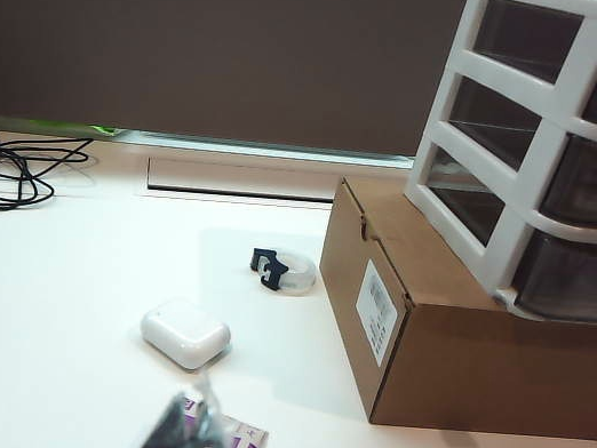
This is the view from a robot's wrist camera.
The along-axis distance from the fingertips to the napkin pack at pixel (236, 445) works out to 0.100 m.
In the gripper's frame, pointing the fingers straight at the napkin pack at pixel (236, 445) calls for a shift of 0.006 m to the right and 0.139 m down.
